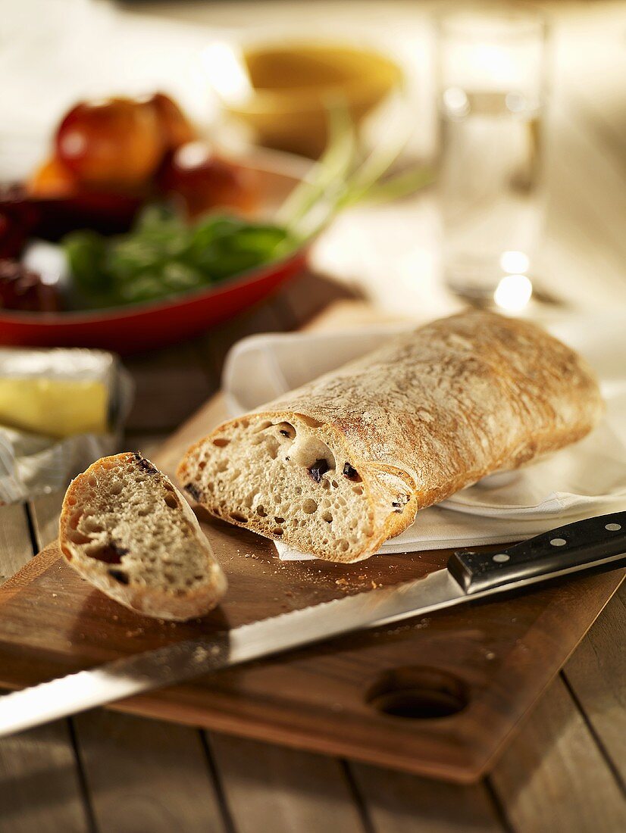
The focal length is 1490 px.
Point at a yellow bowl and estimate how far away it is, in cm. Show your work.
Pixel: (305, 90)
Endpoints: (224, 105), (401, 73)
Apparent span = √((401 − 224)² + (105 − 73)²) = 180 px
Physical span ≈ 12.3 cm
Distance = focal length × physical span / apparent span = 1490 × 12.3 / 180 = 101.8 cm
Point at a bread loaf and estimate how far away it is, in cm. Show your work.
Pixel: (394, 434)
Endpoints: (198, 500), (584, 364)
Apparent span = √((584 − 198)² + (500 − 364)²) = 409 px
Physical span ≈ 17.8 cm
Distance = focal length × physical span / apparent span = 1490 × 17.8 / 409 = 64.8 cm
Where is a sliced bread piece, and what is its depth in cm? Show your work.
Pixel: (139, 540)
Endpoints: (79, 475), (206, 611)
Apparent span = √((206 − 79)² + (611 − 475)²) = 186 px
Physical span ≈ 7.6 cm
Distance = focal length × physical span / apparent span = 1490 × 7.6 / 186 = 60.9 cm
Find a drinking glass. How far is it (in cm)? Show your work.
Pixel: (490, 149)
Endpoints: (487, 301), (492, 9)
Apparent span = √((492 − 487)² + (301 − 9)²) = 292 px
Physical span ≈ 16.6 cm
Distance = focal length × physical span / apparent span = 1490 × 16.6 / 292 = 84.7 cm
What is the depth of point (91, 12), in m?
1.370
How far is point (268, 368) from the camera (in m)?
0.734
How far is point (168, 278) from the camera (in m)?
0.799
